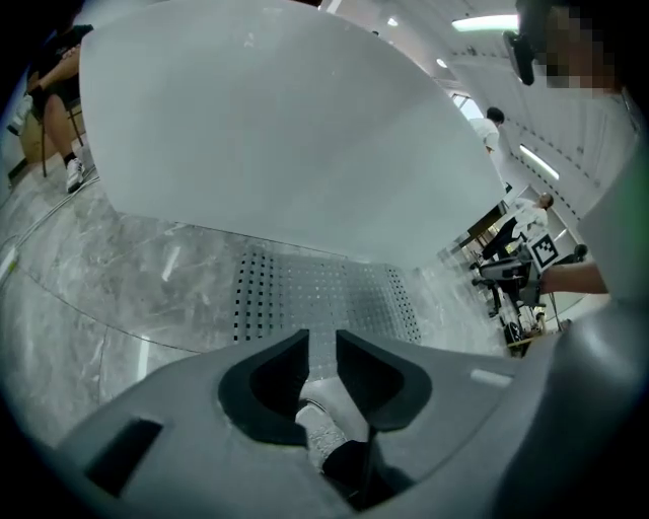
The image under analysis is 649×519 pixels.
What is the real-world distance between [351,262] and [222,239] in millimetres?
457

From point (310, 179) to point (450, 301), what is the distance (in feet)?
3.383

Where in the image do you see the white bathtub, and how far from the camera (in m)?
[273,133], 0.250 m

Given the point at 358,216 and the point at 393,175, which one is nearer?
the point at 393,175

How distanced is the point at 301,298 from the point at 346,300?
148mm

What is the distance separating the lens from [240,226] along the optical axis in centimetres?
43.2

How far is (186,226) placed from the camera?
1.253 ft

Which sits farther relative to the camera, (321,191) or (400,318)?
(400,318)

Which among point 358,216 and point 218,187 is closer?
point 218,187

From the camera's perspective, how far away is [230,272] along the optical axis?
37.8 centimetres

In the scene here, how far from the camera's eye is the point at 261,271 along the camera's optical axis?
0.414 metres

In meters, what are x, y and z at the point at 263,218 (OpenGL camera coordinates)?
(-0.177, 0.108, -0.419)

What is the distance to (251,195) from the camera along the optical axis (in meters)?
0.356

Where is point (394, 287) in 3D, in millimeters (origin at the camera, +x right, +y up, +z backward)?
(302, -137, -612)

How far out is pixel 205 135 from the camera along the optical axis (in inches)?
8.62

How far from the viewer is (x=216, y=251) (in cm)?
38.9

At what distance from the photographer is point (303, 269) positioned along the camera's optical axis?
48.1cm

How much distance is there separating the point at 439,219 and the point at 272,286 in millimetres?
613
